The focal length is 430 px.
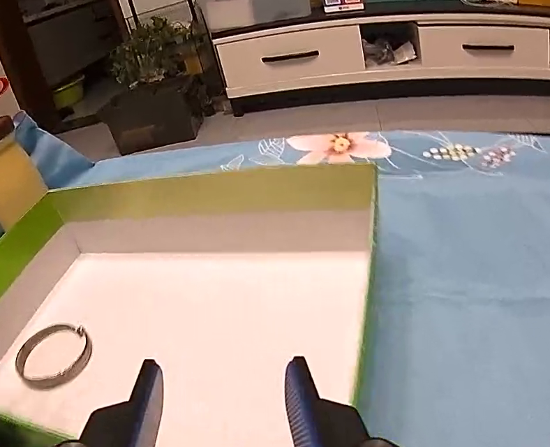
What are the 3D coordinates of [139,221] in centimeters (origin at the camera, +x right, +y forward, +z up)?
(-10.8, 33.5, 0.3)

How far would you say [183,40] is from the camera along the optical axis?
71.58 inches

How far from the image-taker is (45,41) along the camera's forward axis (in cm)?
260.0

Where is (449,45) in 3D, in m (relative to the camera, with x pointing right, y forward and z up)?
(0.724, 1.548, 0.732)

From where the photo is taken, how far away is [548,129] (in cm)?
138.3

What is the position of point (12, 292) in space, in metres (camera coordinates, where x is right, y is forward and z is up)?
(-0.208, 0.293, -0.052)

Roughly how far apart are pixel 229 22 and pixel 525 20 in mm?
1242

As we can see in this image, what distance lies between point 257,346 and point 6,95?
108.72 inches

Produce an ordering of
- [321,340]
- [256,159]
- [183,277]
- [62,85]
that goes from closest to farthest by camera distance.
[321,340], [183,277], [256,159], [62,85]

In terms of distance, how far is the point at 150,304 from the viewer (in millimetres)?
302

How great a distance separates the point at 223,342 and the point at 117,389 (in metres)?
0.074

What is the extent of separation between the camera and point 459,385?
206mm

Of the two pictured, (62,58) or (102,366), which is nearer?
(102,366)

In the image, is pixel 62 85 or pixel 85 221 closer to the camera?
pixel 85 221

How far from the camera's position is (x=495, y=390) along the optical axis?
0.198 m

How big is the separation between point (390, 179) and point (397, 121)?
1.298 meters

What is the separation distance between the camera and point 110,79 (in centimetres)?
320.6

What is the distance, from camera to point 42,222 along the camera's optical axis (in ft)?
1.086

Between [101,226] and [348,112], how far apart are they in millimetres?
1523

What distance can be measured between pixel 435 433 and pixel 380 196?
0.723ft

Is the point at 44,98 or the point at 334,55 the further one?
the point at 44,98

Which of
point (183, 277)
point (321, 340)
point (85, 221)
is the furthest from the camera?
point (85, 221)

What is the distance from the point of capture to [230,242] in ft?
1.070
